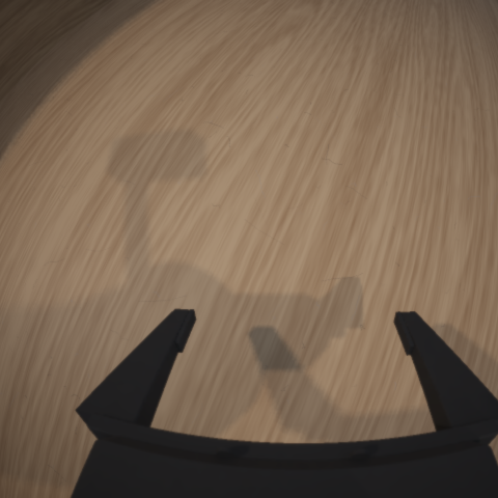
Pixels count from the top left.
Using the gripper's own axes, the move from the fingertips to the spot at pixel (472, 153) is 15.4 cm to the right, 6.4 cm up and 13.2 cm forward.
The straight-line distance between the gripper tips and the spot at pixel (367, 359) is 6.2 cm.
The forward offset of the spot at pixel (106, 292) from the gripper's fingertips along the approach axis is 3.2 cm.
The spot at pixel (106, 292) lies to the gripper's left.
